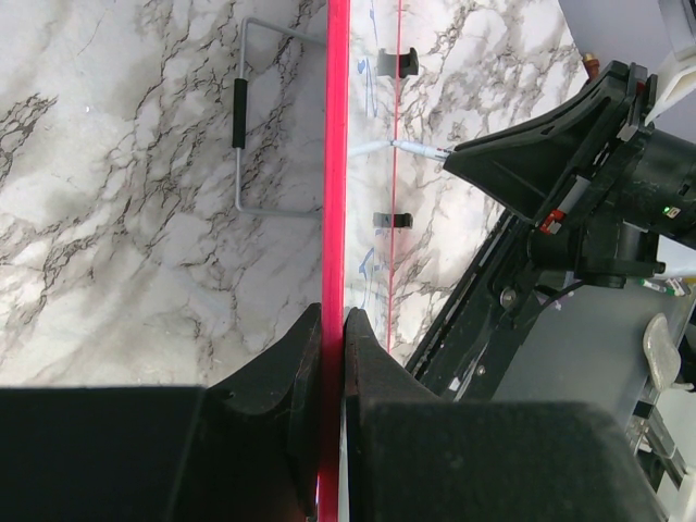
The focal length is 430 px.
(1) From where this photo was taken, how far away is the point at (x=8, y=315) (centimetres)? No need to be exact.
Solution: 26 cm
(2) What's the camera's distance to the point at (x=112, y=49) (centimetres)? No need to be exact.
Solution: 28 cm
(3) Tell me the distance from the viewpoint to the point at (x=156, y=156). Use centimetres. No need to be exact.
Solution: 31 cm
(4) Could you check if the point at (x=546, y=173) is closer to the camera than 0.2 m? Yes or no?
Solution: No
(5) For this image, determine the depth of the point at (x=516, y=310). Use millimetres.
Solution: 553 mm
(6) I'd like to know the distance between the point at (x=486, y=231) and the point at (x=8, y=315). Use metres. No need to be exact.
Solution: 0.46 m
